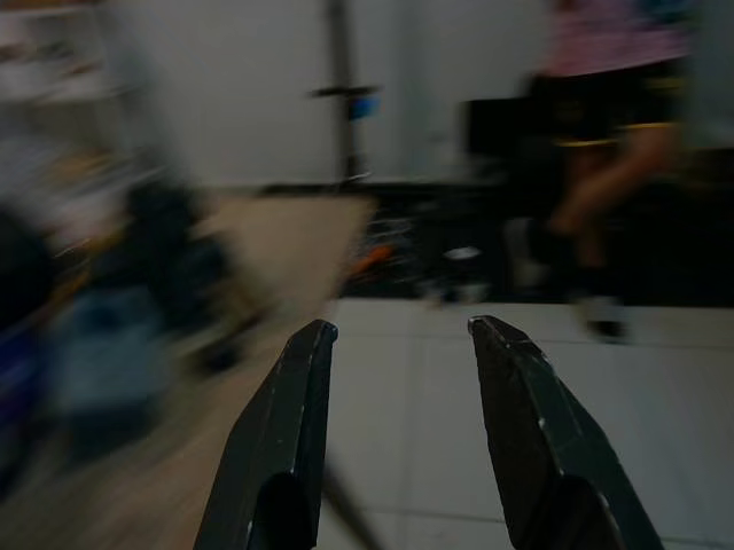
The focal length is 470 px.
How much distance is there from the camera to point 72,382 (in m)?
0.230

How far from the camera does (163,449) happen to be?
0.226 meters

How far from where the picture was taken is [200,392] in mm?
254

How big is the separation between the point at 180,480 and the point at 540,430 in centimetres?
19.4

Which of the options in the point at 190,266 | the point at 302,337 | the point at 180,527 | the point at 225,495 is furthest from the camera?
the point at 190,266

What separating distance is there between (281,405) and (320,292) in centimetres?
25.0

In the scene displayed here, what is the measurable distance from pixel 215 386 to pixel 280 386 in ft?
0.642

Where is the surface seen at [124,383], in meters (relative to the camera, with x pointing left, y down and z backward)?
(0.126, 0.057, -0.240)

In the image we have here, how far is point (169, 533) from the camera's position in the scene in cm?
19.2

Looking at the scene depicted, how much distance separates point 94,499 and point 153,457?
0.089ft

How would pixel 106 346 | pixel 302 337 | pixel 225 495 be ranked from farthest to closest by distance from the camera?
pixel 106 346 → pixel 302 337 → pixel 225 495

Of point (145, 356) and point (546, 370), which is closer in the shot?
point (546, 370)

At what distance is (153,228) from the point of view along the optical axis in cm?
29.6

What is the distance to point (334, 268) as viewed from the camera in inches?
13.74

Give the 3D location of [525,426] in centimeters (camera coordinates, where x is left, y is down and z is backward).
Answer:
(-2.4, 2.4, -7.3)

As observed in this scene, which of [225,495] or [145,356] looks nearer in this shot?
[225,495]

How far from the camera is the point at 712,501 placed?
0.887 meters

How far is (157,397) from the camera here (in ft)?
0.817

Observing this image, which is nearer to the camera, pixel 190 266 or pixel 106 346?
pixel 106 346

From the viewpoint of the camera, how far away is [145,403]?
24.0 cm

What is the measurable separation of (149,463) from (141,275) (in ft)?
0.385

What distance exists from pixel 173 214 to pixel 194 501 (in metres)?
0.177

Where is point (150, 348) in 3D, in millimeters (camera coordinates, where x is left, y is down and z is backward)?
(123, 43, -264)
